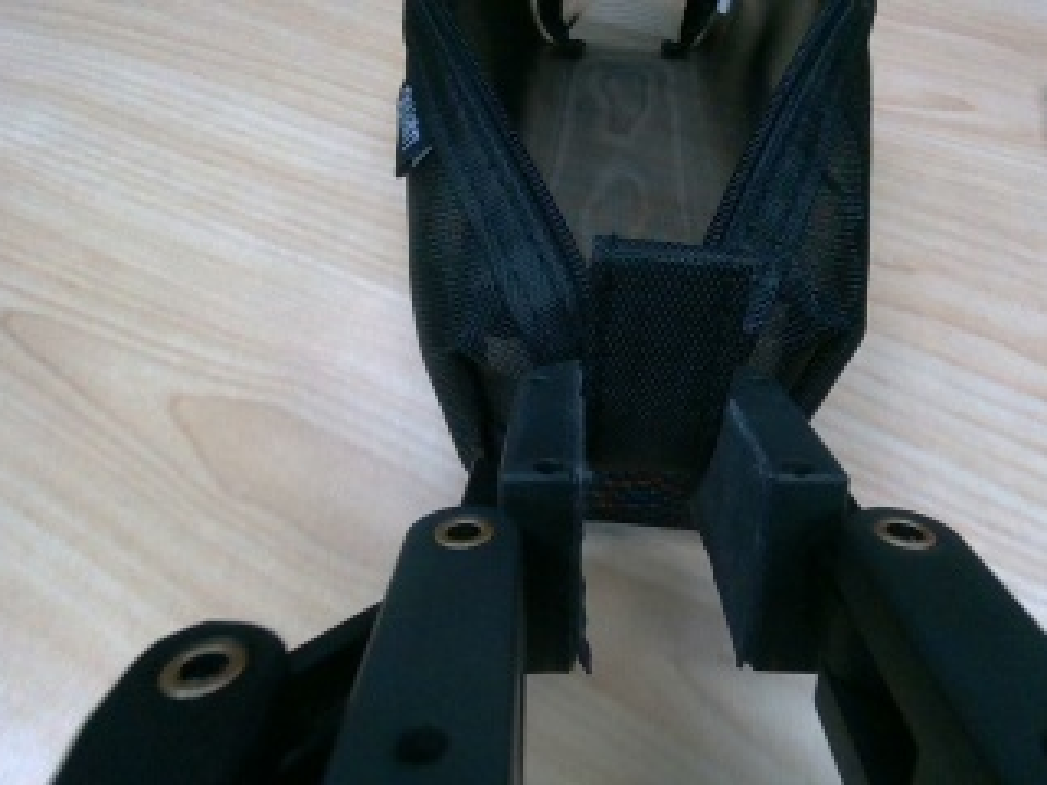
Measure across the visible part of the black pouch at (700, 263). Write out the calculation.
True size ~ 6.7 cm
Edges: (410, 263), (865, 263)
Size in the image = 865 - 410 = 455 px
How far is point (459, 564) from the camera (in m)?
0.067
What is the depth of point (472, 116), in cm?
10.2
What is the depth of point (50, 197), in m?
0.211
